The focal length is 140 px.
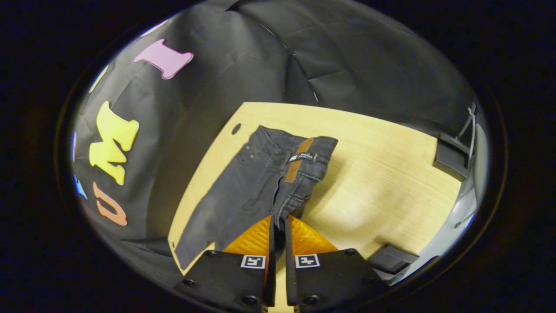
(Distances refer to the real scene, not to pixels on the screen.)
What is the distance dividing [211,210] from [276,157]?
22.6 cm

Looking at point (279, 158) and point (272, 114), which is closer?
point (279, 158)

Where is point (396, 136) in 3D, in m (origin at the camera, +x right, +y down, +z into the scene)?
(0.169, -0.038, 0.143)

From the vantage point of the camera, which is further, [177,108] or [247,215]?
[177,108]

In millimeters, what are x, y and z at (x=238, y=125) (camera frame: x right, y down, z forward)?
(-140, -136, 451)

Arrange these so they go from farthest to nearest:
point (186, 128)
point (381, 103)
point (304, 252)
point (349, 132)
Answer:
point (381, 103)
point (186, 128)
point (349, 132)
point (304, 252)

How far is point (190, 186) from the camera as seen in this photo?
495 mm

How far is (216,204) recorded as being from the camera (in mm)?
291

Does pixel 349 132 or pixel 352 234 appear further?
pixel 349 132

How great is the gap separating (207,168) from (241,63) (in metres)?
0.49

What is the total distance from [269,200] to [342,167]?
0.384ft

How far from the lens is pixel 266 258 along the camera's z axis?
6.1 cm

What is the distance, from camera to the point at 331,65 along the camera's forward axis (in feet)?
1.55

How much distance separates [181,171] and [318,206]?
21.75 inches

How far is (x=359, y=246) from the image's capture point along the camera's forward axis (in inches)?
4.47

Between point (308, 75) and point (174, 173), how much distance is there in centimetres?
81.1

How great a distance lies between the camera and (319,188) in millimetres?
184

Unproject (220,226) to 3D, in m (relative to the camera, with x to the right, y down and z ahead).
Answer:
(-0.122, 0.158, 0.244)

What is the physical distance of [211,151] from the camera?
1.628ft

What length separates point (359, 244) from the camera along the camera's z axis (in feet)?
0.38

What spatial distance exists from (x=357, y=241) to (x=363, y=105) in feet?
2.60

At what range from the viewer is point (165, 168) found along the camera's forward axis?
1.362 ft

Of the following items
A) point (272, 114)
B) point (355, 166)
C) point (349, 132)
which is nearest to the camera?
point (355, 166)
